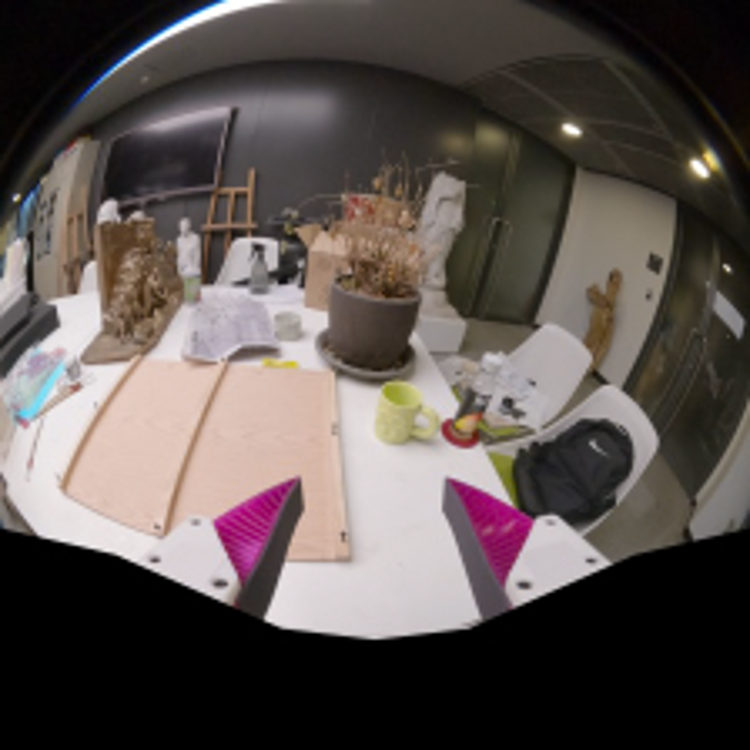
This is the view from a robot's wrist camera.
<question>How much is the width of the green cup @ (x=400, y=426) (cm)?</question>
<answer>11.1 centimeters.</answer>
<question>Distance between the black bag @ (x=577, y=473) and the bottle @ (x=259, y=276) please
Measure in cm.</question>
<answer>132.9 centimeters.</answer>
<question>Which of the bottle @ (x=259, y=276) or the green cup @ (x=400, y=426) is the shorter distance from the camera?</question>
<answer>The green cup.</answer>
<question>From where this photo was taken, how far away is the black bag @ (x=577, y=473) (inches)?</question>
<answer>27.7 inches.</answer>
